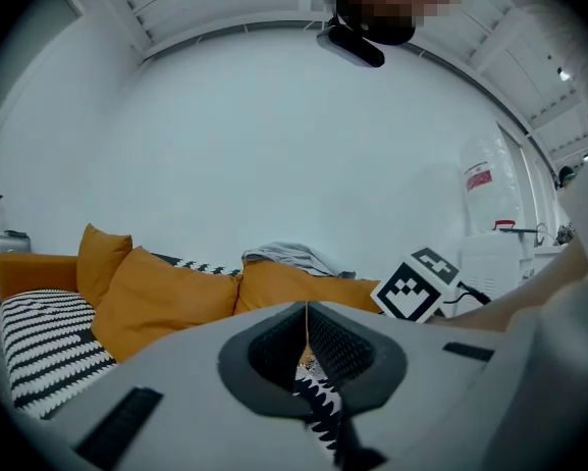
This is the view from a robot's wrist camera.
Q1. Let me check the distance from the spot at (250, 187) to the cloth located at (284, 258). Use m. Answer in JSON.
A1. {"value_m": 0.304}

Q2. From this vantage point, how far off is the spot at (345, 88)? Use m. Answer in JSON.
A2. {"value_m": 0.584}

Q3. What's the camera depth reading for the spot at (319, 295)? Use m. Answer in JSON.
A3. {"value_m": 0.356}

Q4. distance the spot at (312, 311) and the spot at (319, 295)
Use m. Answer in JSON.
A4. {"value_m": 0.276}

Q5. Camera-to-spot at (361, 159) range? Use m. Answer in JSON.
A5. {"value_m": 0.547}

